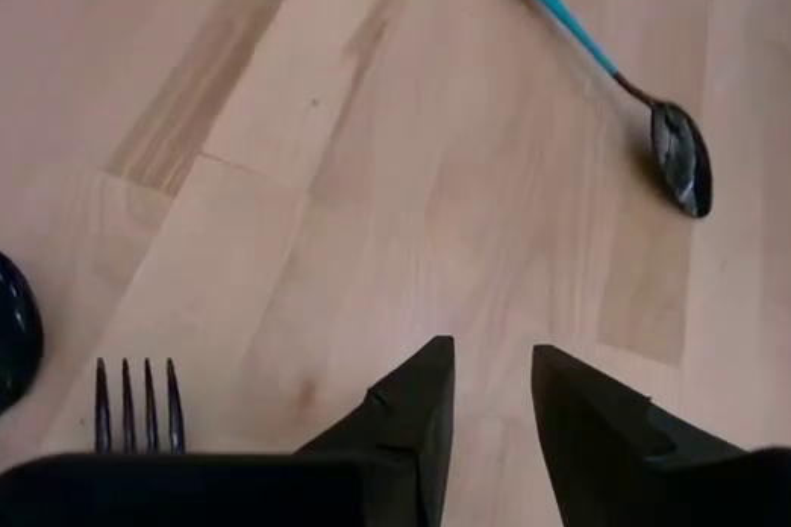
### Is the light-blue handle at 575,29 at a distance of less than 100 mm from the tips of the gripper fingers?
No

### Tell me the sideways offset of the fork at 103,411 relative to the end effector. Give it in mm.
Left: 124 mm

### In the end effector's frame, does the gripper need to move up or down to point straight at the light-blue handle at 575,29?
Up

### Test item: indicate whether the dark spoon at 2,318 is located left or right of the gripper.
Left

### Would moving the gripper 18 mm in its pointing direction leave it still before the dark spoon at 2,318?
Yes

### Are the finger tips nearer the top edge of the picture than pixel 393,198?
No

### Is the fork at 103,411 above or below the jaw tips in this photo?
Below

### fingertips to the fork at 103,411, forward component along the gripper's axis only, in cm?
~3.6 cm

